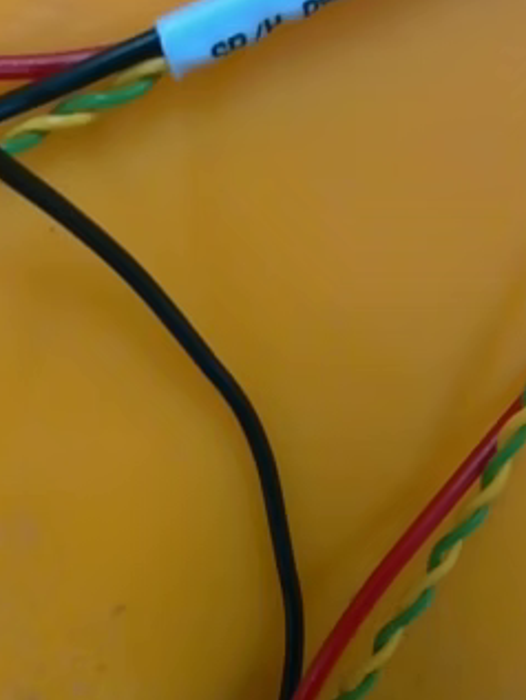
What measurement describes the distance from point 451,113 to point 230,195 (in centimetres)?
2.0

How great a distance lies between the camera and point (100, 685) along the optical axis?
0.087m

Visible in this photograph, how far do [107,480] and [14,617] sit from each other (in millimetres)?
18

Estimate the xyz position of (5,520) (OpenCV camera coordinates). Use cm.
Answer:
(-2.5, 1.7, 8.3)

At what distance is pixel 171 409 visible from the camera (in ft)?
0.271

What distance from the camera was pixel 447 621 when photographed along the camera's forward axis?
90 mm

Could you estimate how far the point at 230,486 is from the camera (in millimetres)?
85

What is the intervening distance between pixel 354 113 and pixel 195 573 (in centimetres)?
4.5

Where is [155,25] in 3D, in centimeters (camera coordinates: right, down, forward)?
(-0.9, -2.5, 7.1)

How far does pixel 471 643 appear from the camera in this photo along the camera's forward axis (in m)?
0.090

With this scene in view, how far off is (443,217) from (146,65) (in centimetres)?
2.9

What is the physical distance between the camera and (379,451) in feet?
0.281

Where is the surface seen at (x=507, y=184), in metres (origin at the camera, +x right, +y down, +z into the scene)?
(0.021, -0.014, 0.082)

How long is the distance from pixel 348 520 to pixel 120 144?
0.136ft

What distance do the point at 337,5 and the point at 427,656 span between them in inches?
2.47

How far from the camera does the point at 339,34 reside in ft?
0.256

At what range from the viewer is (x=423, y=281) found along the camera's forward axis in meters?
0.083

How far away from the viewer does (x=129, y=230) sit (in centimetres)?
7.9
